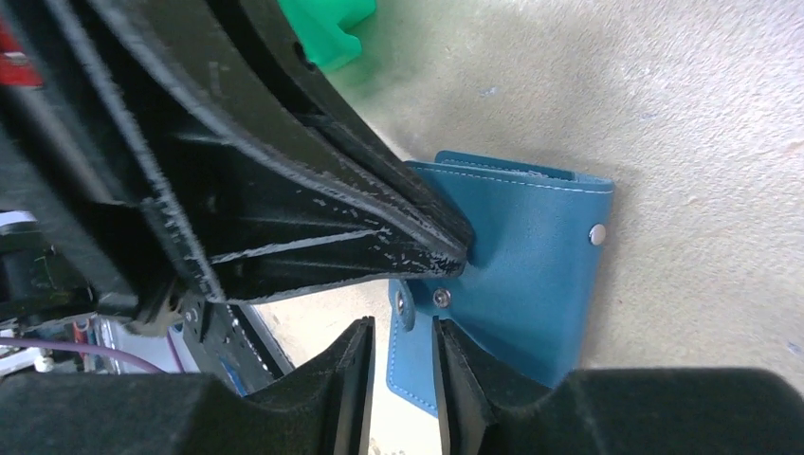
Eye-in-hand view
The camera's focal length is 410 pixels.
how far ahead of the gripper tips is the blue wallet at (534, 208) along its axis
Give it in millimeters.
10 millimeters

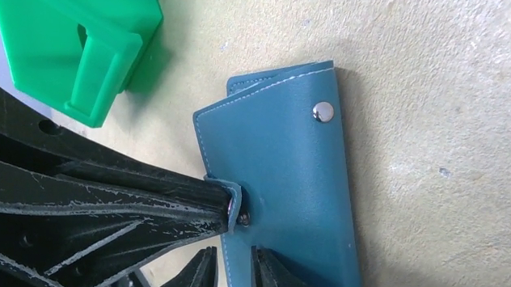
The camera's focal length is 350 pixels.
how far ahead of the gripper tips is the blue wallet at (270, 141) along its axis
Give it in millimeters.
17 millimeters

